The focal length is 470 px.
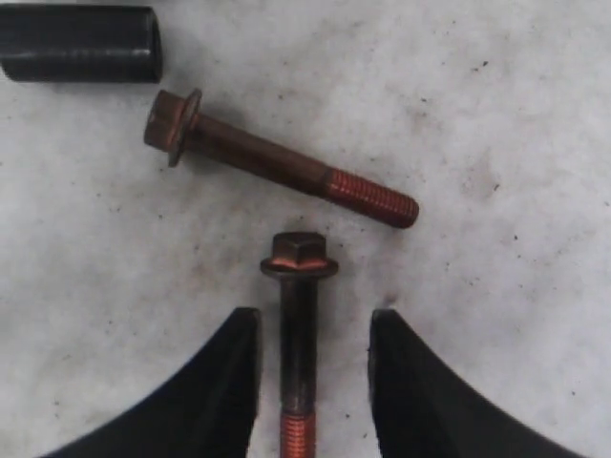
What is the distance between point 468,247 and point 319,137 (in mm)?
56

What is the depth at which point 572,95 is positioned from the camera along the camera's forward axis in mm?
143

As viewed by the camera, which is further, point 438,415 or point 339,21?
point 339,21

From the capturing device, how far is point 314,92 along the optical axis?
130 mm

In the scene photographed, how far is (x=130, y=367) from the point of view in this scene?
12.7cm

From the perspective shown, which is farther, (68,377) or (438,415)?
(68,377)

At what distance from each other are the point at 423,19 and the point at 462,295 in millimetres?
81

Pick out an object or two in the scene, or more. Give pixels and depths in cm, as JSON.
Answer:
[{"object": "rusty bolt", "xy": [297, 315], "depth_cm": 12.3}, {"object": "black sleeve", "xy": [81, 44], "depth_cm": 10.5}]

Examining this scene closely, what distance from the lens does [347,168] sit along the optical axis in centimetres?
13.3

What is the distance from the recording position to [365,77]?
13.2cm

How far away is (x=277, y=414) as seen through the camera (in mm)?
135

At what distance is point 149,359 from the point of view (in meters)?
0.128

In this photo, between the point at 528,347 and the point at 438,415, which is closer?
the point at 438,415

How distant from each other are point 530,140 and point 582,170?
0.065ft

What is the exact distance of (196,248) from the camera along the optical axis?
0.128m

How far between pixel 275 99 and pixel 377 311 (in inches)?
2.60

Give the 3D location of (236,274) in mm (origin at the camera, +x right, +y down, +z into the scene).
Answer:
(-19, 18, 130)

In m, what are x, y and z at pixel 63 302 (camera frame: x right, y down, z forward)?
(-0.063, 0.025, 0.123)
